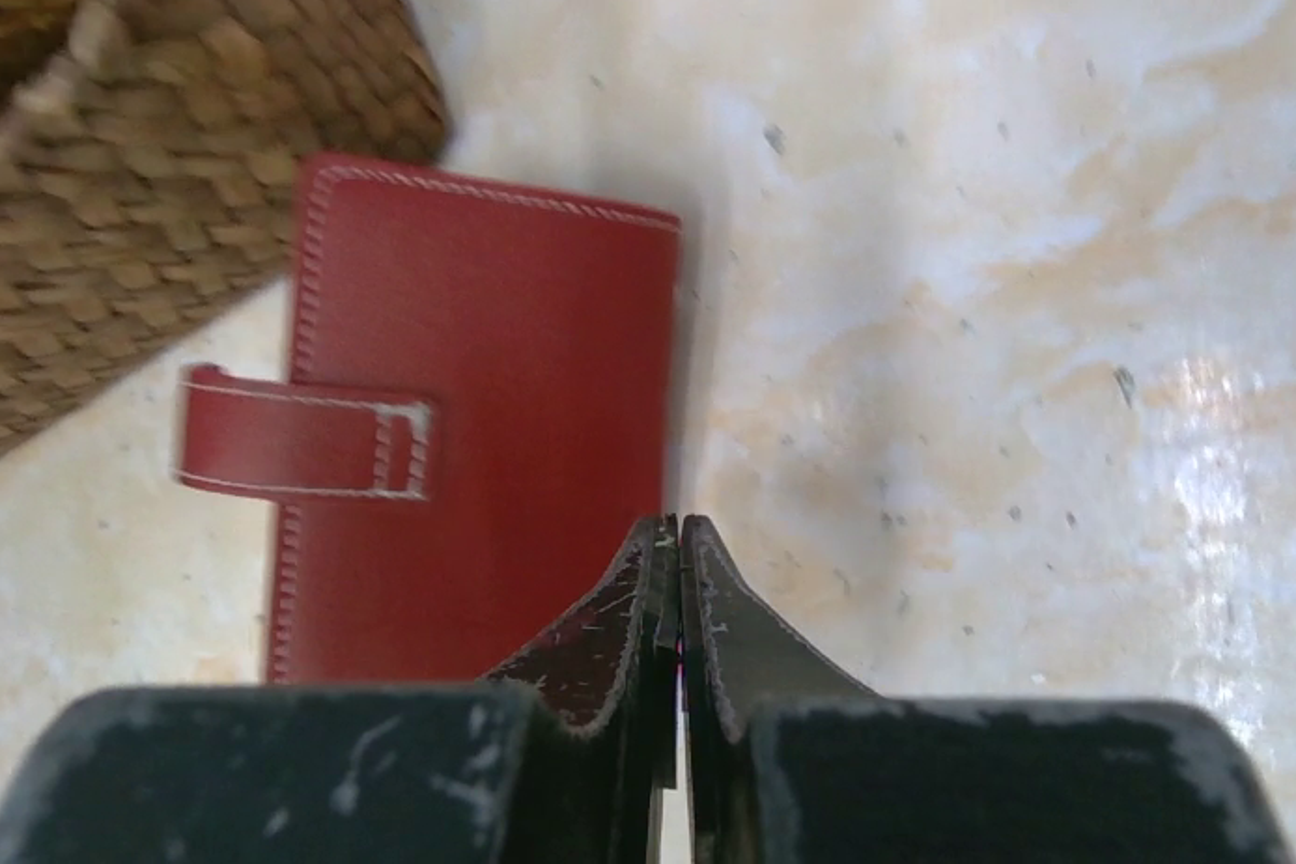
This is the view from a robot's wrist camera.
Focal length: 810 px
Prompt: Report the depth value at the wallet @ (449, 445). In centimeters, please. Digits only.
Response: 15.4

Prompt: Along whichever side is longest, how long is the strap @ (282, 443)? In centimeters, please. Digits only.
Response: 4.2

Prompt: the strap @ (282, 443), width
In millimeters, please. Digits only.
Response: 22

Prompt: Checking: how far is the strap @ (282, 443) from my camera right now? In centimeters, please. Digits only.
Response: 14.3

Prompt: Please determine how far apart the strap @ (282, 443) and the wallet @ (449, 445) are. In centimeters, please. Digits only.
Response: 2.9

